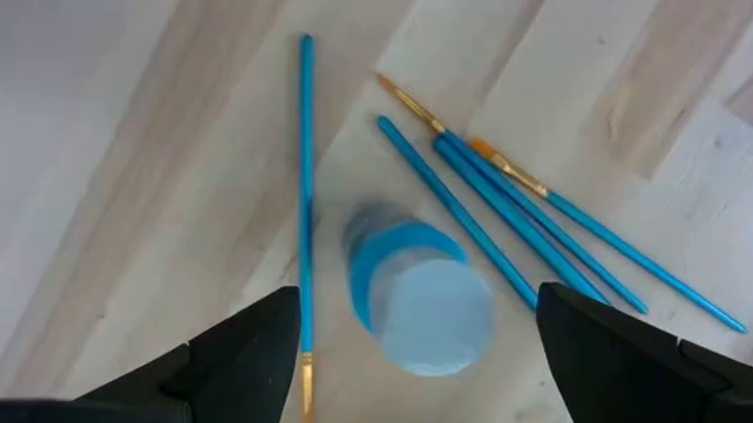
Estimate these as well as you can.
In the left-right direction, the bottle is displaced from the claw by 0.3 cm to the left.
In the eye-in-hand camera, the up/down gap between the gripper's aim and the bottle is 1.0 cm up.
